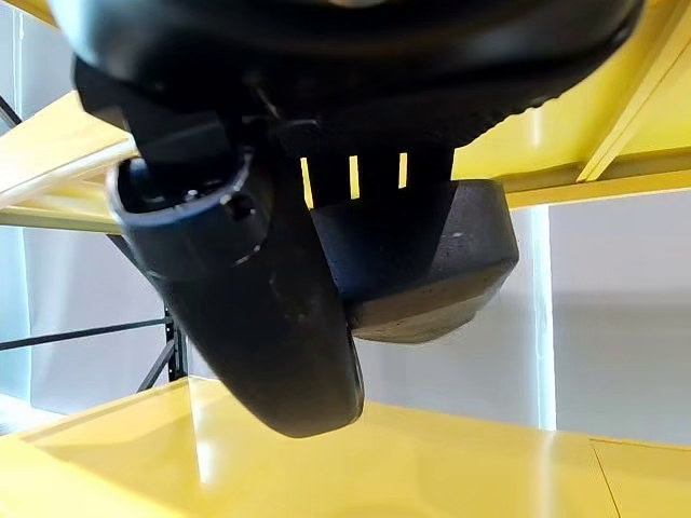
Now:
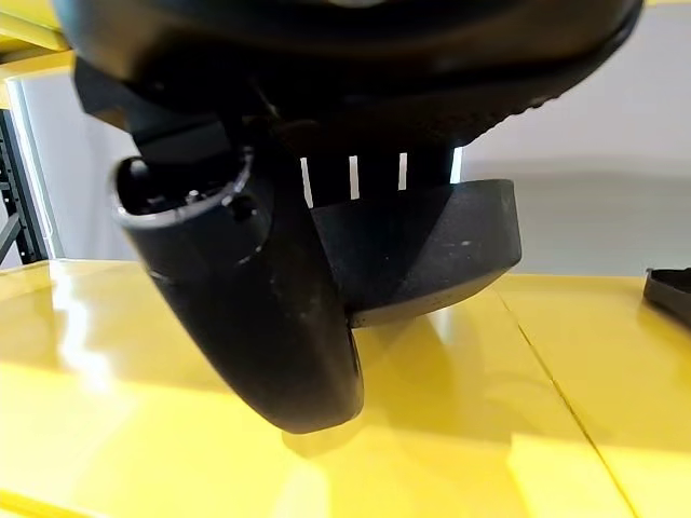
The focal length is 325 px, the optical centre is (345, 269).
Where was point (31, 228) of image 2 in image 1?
[181, 351]
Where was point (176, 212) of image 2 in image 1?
on the gripper
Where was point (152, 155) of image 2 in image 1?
on the gripper
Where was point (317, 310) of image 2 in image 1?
on the gripper
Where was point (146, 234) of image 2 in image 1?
on the gripper
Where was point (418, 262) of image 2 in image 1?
moved
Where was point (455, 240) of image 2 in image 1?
moved
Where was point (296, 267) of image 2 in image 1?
on the gripper
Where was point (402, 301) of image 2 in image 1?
on the gripper
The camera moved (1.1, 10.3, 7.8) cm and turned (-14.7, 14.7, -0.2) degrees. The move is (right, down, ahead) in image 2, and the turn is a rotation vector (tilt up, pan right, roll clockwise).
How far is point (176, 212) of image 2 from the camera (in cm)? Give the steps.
Match in image 1: it moves with the camera, so can't triangulate
Depth: about 5.2 cm
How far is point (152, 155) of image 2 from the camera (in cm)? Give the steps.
Match in image 1: it moves with the camera, so can't triangulate
Depth: about 5.5 cm
